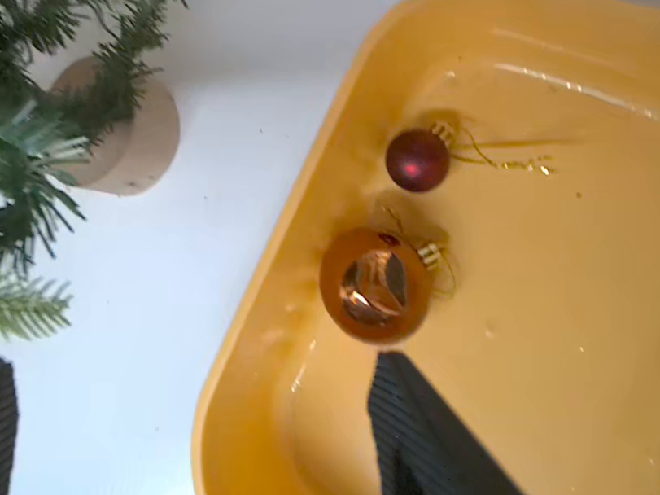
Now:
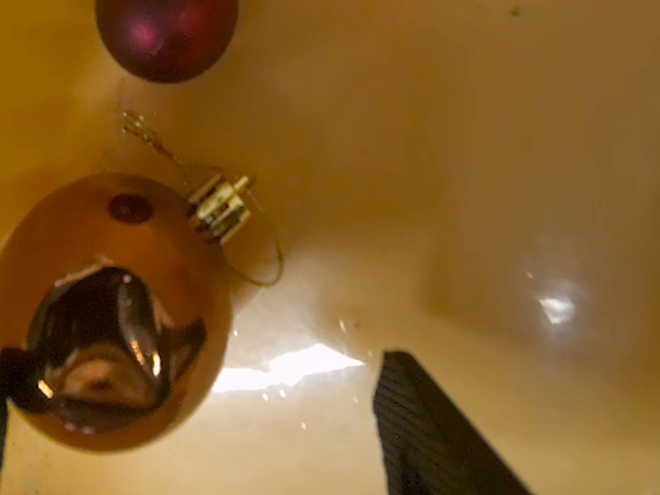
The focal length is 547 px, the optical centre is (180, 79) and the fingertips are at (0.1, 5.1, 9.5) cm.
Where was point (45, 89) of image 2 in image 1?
[354, 183]
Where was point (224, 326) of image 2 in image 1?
[425, 297]
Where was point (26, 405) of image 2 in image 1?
[331, 309]
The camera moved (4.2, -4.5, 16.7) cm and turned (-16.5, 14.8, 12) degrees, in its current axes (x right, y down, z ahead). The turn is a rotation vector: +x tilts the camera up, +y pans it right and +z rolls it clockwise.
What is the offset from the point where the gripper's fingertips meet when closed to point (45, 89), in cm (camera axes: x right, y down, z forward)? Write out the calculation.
Same point in image 1: (354, 183)
Lens distortion: small
Without the rotation = (354, 183) rotated by (16.5, -14.8, -12) degrees = (207, 1)
Parallax in x = 207 - 45 = 162 px
Pixels from centre = 207 - 180 = 27 px
Depth = (focal length * move right - pixels from centre * move ahead) / parallax = (547 * 4.2 - 27 * 16.7) / 162 = (2297.4 - 450.9) / 162 = 1846.5 / 162 = 11.4 cm
Right of the camera = (x - centre x) * depth / focal length = (45 - 180) * 11.4 / 547 = -2.8 cm
Down from the camera = (y - centre y) * depth / focal length = (89 - 79) * 11.4 / 547 = 0.2 cm
From the fingertips = (right, down, depth) - fingertips = (-2.8, 0.2, 11.4) - (0.1, 5.1, 9.5) = (-2.9, -4.9, 1.9) cm
Would closing now pinch that exact spot? no
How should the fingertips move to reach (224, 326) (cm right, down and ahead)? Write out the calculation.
Same point in image 1: (425, 297)
Lens distortion: small
Without the rotation = (425, 297) rotated by (16.5, -14.8, -12) degrees = (280, 86)
Parallax in y = 86 - 326 = -240 px
Pixels from centre = 86 - 79 = 7 px
Depth = (focal length * move down - pixels from centre * move ahead) / parallax = (547 * (-4.5) - 7 * 16.7) / (-240) = (-2461.5 - 116.9) / (-240) = -2578.4 / (-240) = 10.7 cm
Right of the camera ~ 0.9 cm
Down from the camera ~ 4.5 cm
From the fingertips = (right, down, depth) - fingertips = (0.9, 4.5, 10.7) - (0.1, 5.1, 9.5) = (0.8, -0.6, 1.2) cm
Would closing now pinch that exact spot? maybe
